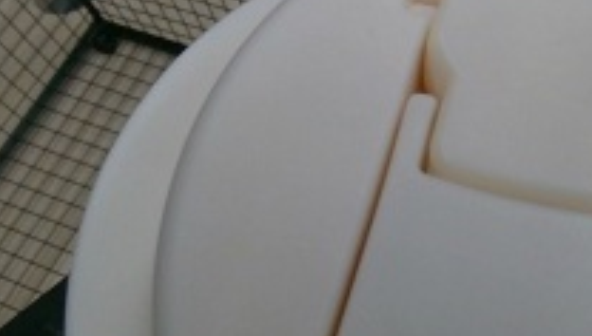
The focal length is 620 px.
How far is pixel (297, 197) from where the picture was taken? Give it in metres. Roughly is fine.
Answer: 0.07 m
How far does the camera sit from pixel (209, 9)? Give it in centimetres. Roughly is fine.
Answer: 45 cm
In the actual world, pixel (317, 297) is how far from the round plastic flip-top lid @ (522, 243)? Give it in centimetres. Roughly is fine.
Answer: 2 cm
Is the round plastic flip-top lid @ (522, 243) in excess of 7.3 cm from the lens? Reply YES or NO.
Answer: NO
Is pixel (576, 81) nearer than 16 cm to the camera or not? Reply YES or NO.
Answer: YES
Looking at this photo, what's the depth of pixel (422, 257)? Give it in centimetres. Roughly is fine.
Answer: 6 cm
